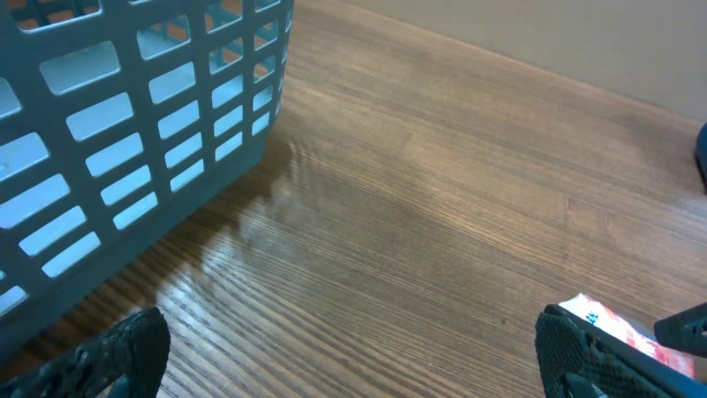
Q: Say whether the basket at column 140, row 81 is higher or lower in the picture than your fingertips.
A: higher
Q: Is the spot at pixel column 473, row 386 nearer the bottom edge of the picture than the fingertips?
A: yes
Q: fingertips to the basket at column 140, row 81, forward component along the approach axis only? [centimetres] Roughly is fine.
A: 9 cm
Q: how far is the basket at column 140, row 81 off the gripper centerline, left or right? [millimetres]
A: 91 mm to the left
